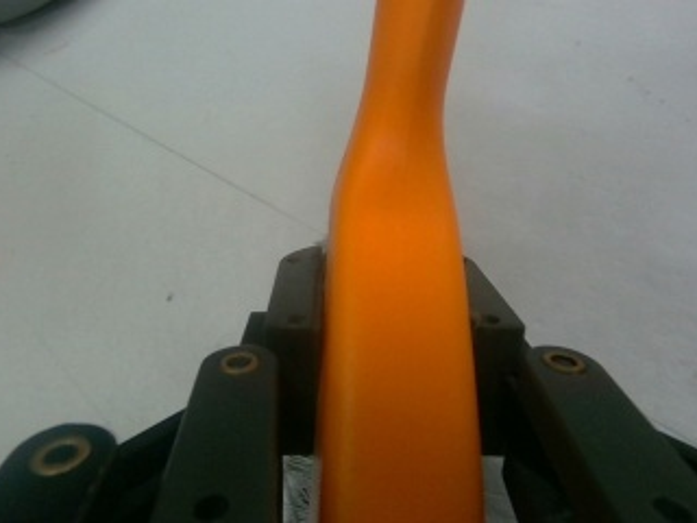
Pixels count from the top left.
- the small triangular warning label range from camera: no small triangular warning label visible
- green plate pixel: green plate not found
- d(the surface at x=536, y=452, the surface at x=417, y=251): 3.6 centimetres
